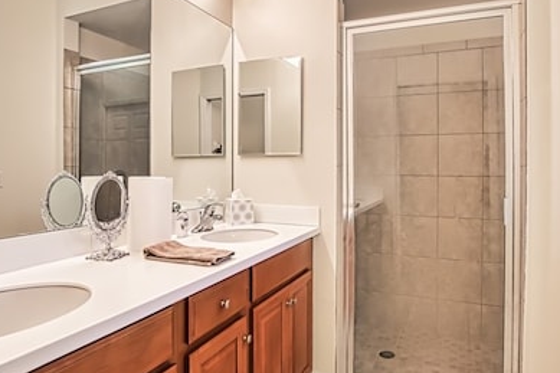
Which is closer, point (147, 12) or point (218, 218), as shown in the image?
point (147, 12)

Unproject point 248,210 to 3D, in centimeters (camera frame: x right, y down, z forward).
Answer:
(-17, 13, 211)

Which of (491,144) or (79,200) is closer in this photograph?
(79,200)

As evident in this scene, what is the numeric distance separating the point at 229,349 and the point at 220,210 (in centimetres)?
97

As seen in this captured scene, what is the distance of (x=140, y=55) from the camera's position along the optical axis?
1.70 metres

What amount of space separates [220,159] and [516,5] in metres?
1.68

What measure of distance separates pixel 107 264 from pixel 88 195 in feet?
0.96

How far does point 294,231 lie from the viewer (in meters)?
1.91

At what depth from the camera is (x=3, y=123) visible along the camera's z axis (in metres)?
1.22

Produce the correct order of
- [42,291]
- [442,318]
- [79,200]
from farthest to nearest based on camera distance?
[442,318], [79,200], [42,291]

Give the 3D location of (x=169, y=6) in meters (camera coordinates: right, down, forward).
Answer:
(-0.52, -0.86, 1.81)

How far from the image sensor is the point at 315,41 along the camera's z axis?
198cm

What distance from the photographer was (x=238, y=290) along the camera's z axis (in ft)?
4.44

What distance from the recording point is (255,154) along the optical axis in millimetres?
2190

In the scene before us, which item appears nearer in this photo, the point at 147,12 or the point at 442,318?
the point at 147,12

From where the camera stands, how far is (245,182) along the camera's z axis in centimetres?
223

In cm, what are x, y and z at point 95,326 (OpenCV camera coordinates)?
(-37, 29, 82)

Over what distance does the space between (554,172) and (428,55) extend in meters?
1.04

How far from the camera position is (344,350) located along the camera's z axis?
6.78 ft

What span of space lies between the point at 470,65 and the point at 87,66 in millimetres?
1931

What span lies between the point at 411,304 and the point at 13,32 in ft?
8.15

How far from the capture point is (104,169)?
1529 mm

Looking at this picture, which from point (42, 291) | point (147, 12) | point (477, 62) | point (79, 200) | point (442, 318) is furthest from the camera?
point (442, 318)
